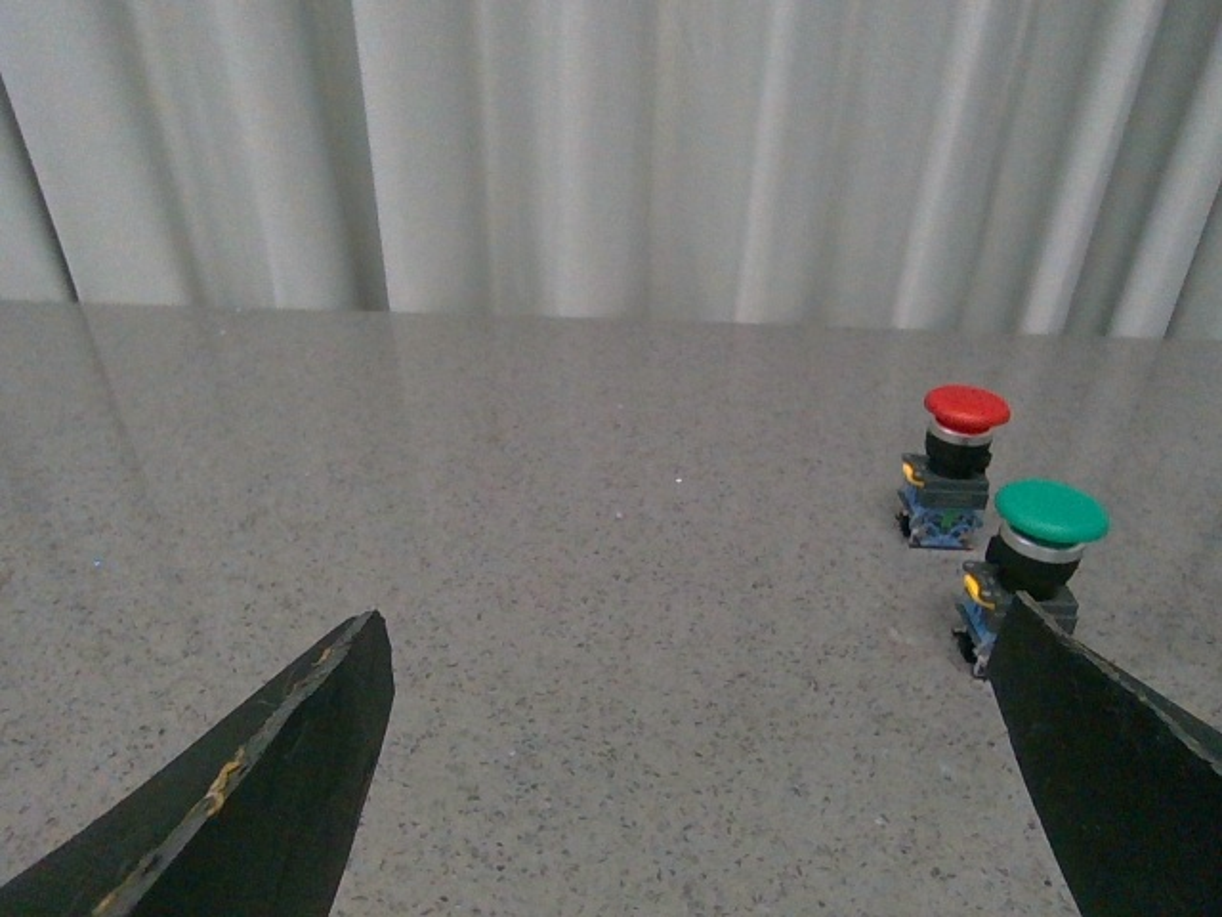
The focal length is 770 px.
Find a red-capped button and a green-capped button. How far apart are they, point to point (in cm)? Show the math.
Red-capped button: at (965, 409), depth ≈ 34.9 cm
Green-capped button: at (1045, 511), depth ≈ 27.7 cm
Gap across the image ≈ 4.3 cm
Depth gap = 34.9 - 27.7 = 7.2 cm
Straight-line distance = √(gap across the image² + depth gap²) = √(4.3² + 7.2²) = 8.4 cm
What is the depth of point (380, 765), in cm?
26.5
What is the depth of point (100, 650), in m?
0.315
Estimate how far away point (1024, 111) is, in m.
0.612
